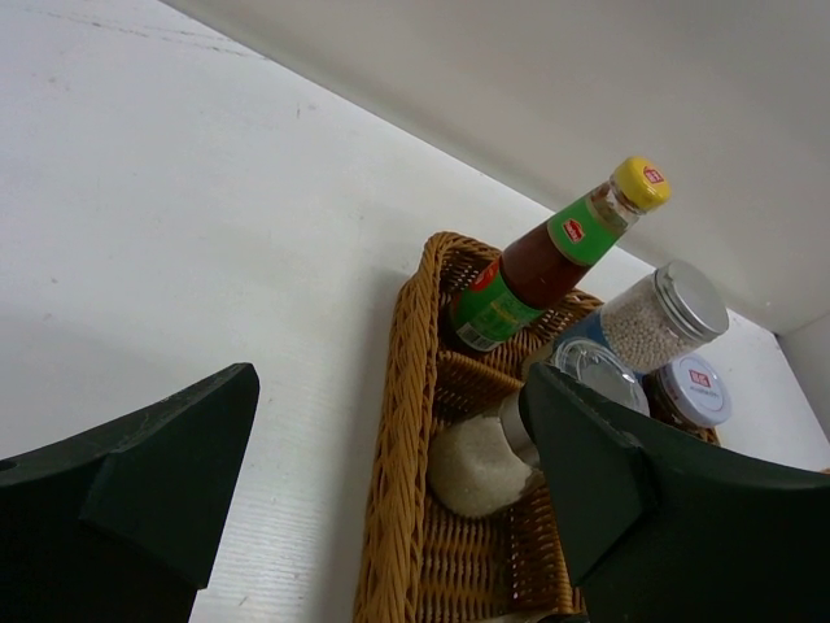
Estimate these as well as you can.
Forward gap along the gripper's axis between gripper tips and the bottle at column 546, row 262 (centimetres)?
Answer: 15.2 cm
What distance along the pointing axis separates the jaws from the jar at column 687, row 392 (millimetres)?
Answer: 109 mm
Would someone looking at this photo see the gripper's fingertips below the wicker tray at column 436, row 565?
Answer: No
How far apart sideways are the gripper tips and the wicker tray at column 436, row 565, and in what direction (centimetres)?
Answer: 2.3 cm to the right
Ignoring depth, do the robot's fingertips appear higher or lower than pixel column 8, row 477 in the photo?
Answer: Higher
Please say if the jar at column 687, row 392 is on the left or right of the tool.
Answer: Right
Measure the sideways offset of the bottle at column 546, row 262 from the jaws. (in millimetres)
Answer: 95 mm to the right
